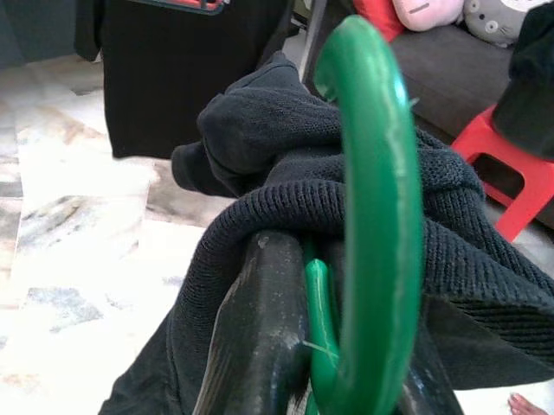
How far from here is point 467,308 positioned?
0.069 m

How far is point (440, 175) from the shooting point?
0.080 meters

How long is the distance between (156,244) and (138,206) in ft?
0.511

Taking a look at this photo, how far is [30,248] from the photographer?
36.05 inches

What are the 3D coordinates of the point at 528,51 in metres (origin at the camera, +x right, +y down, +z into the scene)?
(0.554, -0.347, 0.776)

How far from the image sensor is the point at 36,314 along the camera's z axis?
2.656ft

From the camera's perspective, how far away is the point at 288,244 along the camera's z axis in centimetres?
7.0

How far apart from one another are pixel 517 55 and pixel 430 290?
98.6 centimetres

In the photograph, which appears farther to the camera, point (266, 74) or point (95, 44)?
point (95, 44)

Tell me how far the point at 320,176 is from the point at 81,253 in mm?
1004

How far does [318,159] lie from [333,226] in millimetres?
29

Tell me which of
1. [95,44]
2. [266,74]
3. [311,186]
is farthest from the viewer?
[95,44]

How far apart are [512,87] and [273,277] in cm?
103.8

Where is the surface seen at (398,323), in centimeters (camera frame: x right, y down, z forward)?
(1.9, 1.9, 5.5)

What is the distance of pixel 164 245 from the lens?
98.5 cm

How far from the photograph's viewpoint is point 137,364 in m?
0.163

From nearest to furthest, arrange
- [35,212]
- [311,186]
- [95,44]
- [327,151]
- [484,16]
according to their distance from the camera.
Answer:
1. [311,186]
2. [327,151]
3. [95,44]
4. [35,212]
5. [484,16]

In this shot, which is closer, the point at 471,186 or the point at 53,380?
the point at 471,186

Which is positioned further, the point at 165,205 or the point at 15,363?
the point at 165,205

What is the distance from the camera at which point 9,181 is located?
1.047m

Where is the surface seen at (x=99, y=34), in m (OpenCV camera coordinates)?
(-0.368, -0.354, 0.714)

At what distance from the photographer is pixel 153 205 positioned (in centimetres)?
107.2

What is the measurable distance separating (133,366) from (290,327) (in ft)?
0.467
